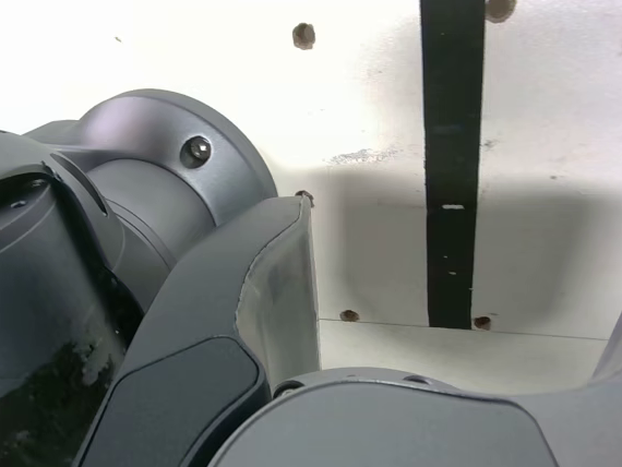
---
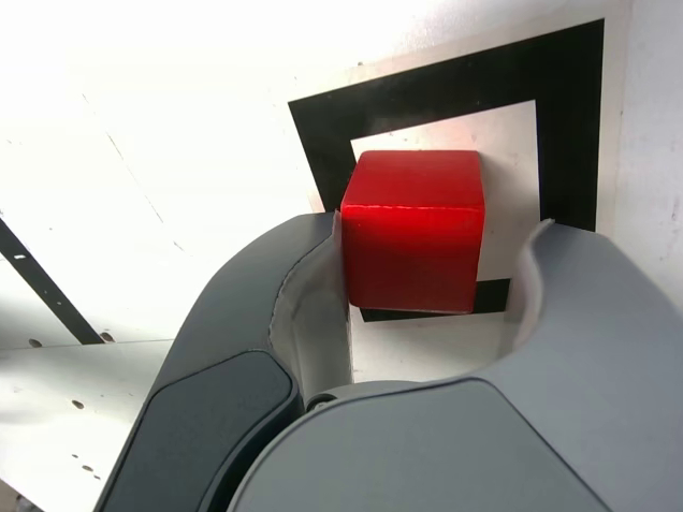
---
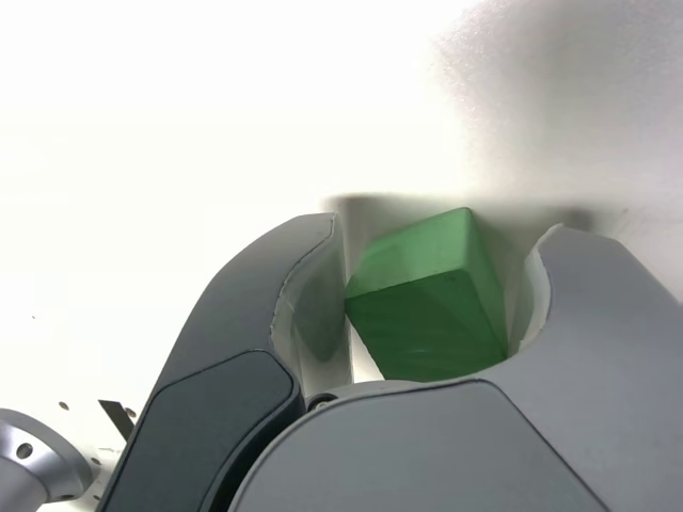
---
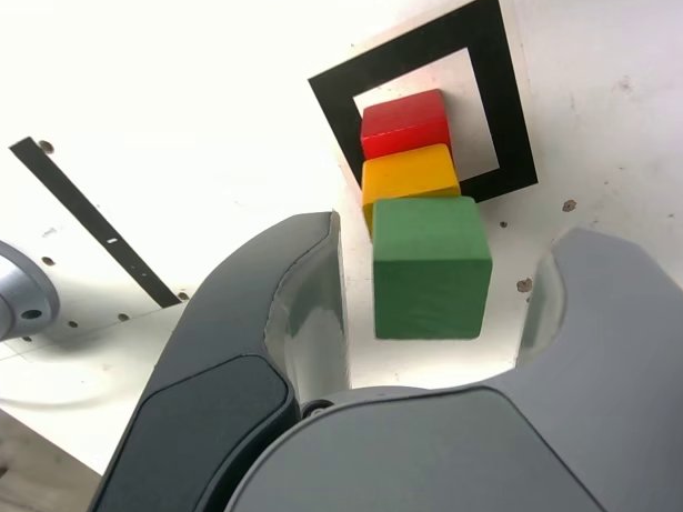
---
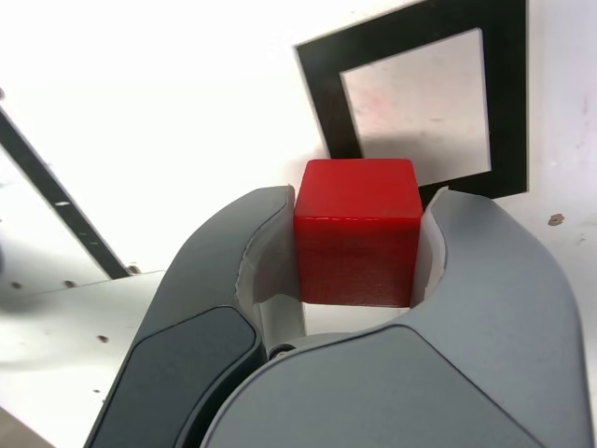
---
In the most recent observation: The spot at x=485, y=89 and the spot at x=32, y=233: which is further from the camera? The spot at x=32, y=233 sits farther back.
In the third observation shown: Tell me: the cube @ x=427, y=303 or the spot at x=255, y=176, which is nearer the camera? Should be the cube @ x=427, y=303.
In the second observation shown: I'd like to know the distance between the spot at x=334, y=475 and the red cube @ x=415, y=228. Around 0.078 meters, point to point.
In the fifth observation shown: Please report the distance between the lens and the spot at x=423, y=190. 0.201 meters.
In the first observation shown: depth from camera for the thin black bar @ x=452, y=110 It's about 0.154 meters away.
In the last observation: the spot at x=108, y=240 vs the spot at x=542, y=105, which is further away It's the spot at x=108, y=240.
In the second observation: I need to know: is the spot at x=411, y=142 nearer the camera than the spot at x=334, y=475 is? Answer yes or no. no
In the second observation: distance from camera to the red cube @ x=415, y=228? Depth: 0.119 meters.
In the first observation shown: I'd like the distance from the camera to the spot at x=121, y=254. Looks like 0.130 meters.
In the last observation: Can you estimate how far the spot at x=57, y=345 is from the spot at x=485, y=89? 0.401 meters
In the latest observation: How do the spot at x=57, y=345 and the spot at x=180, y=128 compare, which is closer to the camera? Should be the spot at x=180, y=128.
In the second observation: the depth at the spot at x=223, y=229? Estimated at 0.186 meters.
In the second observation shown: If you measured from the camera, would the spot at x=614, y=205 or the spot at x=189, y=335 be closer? Closer: the spot at x=189, y=335
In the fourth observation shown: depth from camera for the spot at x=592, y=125 0.231 meters from the camera.
